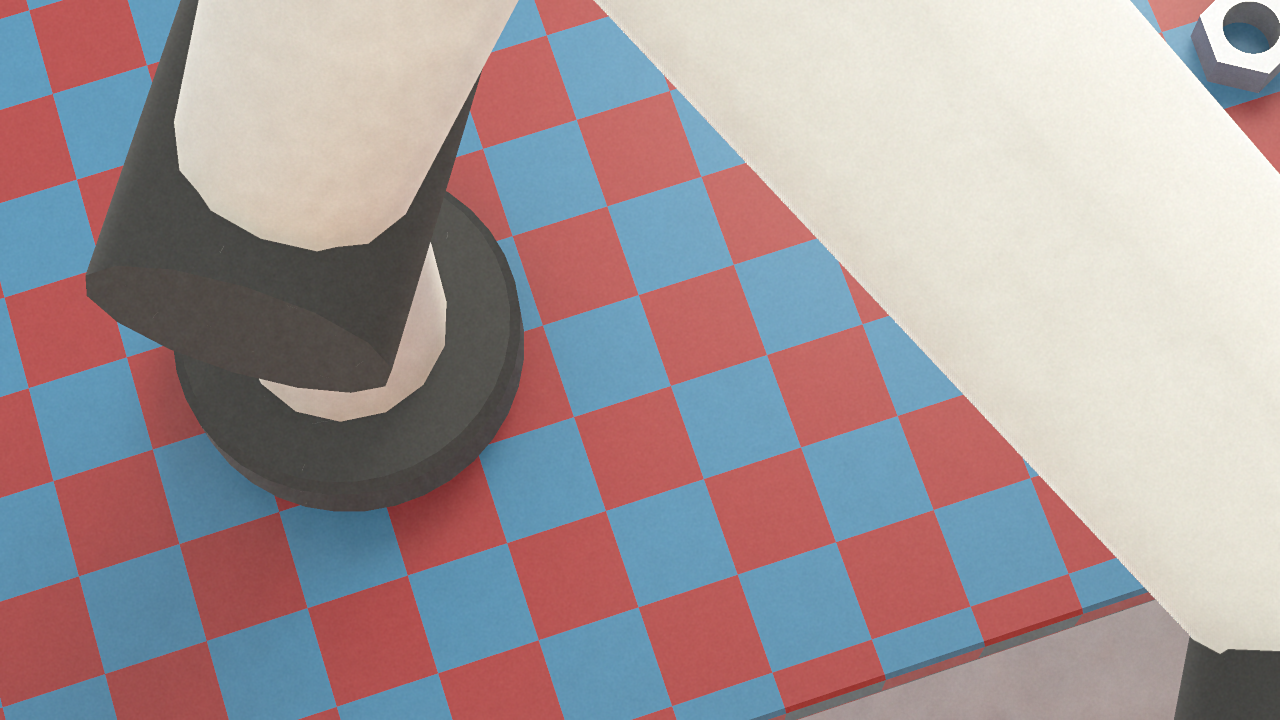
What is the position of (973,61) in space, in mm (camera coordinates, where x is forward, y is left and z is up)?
(481, -65, 59)

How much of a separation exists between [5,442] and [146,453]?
59 mm

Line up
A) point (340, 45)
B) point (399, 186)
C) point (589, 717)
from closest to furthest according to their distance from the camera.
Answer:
1. point (340, 45)
2. point (399, 186)
3. point (589, 717)

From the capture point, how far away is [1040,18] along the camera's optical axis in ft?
1.595

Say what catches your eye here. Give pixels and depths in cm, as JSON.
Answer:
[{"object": "nut", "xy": [1227, 57], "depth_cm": 103.6}]

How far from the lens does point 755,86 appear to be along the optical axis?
0.490 meters

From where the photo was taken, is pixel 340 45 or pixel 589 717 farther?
pixel 589 717

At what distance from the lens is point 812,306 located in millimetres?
1025

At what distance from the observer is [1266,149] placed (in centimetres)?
104.5

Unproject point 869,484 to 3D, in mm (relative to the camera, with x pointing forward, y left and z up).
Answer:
(1001, -94, -51)

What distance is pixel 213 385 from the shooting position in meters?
0.981

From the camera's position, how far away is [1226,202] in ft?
1.652

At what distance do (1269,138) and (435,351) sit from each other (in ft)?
1.211

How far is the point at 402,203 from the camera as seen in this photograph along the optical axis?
30.84 inches

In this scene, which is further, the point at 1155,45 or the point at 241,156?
the point at 241,156

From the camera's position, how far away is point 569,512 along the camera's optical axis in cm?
99.9

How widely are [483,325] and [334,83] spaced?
1.148 feet

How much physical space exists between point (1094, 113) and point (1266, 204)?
4.8cm
